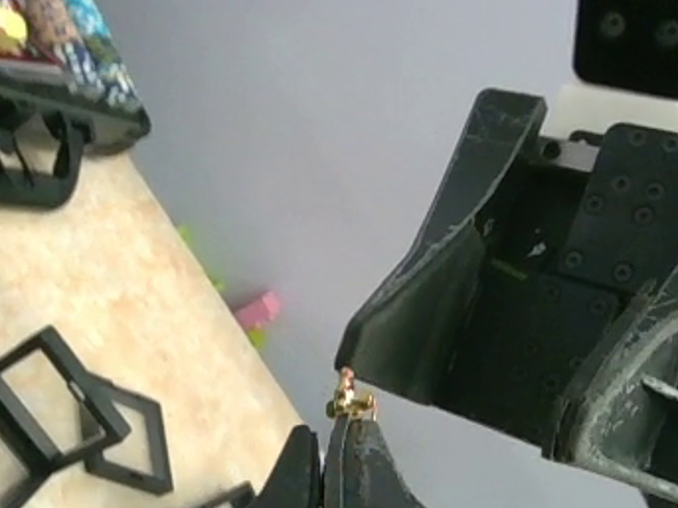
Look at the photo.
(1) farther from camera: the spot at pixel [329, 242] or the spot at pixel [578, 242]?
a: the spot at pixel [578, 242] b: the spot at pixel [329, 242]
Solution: b
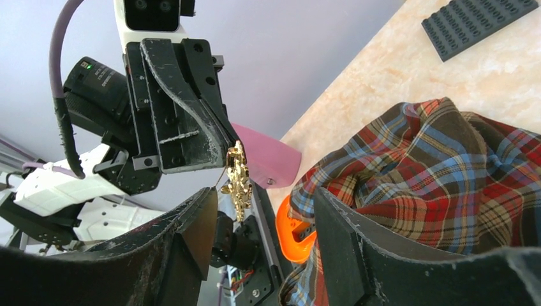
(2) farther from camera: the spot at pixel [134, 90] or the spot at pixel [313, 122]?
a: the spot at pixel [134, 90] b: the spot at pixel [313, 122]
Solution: b
